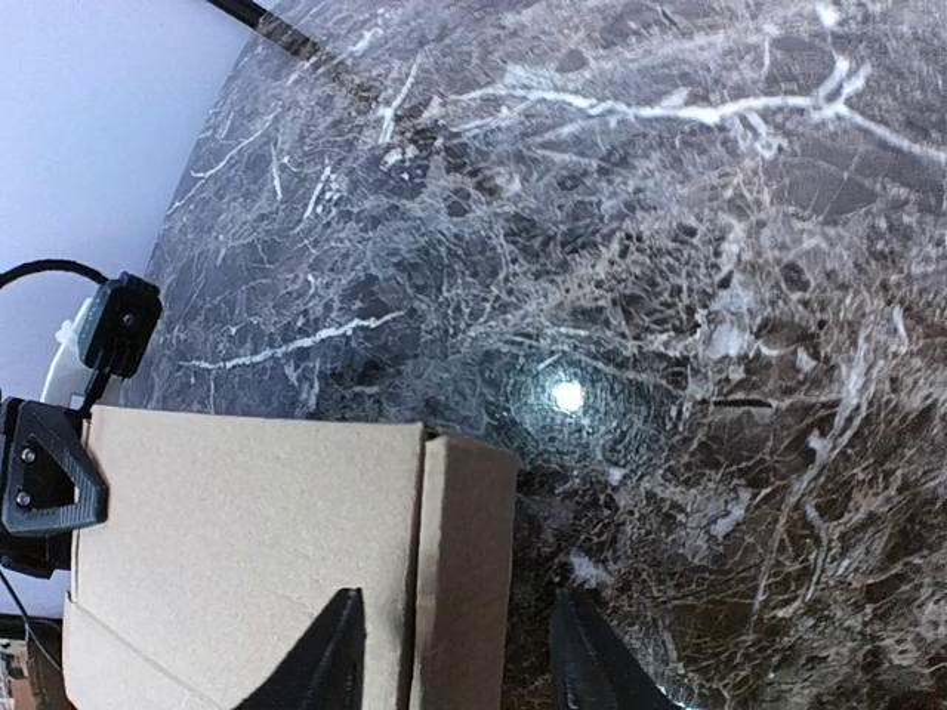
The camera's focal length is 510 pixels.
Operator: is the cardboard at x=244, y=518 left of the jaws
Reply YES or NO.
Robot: YES
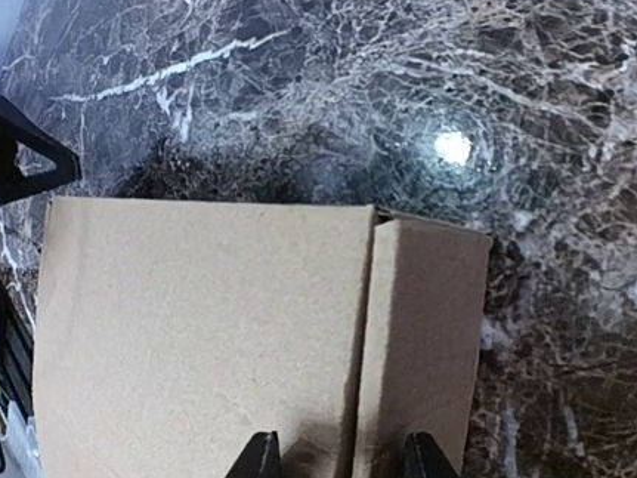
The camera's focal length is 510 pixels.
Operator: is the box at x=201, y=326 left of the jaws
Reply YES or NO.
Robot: YES
